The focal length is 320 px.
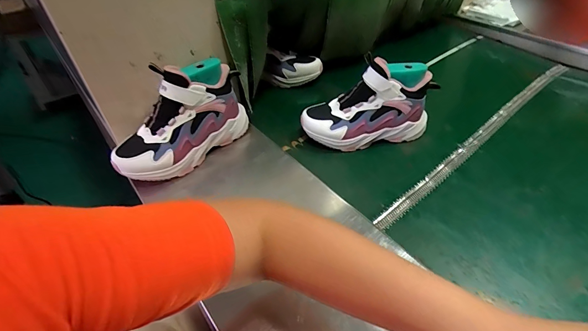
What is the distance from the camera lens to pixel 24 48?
70.27 inches

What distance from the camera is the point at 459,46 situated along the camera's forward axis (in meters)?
0.882

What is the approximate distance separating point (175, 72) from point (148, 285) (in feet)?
1.187

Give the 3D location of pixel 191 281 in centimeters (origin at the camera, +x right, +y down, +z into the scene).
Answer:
(-7.0, 7.9, 22.1)

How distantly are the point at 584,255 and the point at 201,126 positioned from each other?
0.562 metres

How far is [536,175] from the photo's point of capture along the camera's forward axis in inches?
21.18

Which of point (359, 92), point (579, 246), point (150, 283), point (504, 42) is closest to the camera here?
point (150, 283)

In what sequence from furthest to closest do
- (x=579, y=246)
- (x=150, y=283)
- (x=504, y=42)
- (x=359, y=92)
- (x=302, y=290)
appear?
(x=504, y=42), (x=359, y=92), (x=579, y=246), (x=302, y=290), (x=150, y=283)

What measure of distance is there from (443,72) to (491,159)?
0.529m

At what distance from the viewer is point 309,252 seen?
0.262 meters

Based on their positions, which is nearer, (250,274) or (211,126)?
(250,274)

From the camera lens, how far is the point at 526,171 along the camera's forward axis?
0.544 meters

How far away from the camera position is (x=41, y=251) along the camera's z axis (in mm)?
158

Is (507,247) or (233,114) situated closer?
(507,247)

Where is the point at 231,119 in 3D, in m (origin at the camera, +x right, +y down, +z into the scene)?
(-0.109, -0.079, 0.564)

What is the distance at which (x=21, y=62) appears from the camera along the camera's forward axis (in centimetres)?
188.5

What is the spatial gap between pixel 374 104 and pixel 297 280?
382mm

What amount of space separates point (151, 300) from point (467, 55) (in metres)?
1.052

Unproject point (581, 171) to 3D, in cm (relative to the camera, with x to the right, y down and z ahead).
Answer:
(49.4, 1.0, 55.8)

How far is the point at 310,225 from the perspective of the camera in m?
0.270

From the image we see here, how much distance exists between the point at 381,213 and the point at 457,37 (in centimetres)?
72.7

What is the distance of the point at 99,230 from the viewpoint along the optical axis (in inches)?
7.35

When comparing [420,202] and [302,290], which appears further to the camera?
[420,202]
